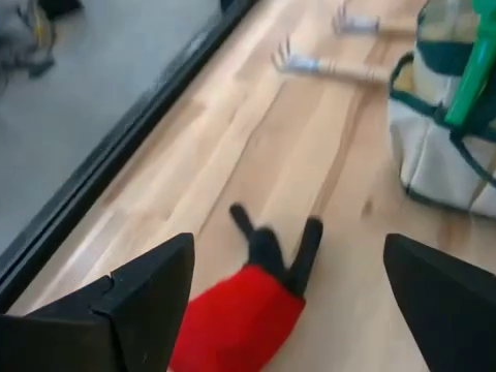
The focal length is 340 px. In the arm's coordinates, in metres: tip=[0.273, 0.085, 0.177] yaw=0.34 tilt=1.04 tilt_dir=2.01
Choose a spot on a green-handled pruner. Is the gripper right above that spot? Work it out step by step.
Green-handled pruner: at (495, 35)
Going straight down, the gripper lands at: (313, 365)
Gap right in the picture ≈ 0.114 m
Gap up in the picture ≈ 0.120 m
Picture right, in the arm's axes = (cos(yaw), sin(yaw)) = (cos(0.34), sin(0.34)) = (0.943, 0.333)
Picture up, in the arm's axes = (-sin(yaw), cos(yaw)) = (-0.333, 0.943)
Move = gap right · picture right + gap up · picture up = 0.114 · (0.943, 0.333) + 0.120 · (-0.333, 0.943) = (0.068, 0.151) m
New position = tip + move = (0.273, 0.085) + (0.068, 0.151) = (0.341, 0.236) m
Length of the move = √(0.068² + 0.151²) = 0.166 m
Lined up (within 0.02 m)? 0.166 ≥ 0.02, so no
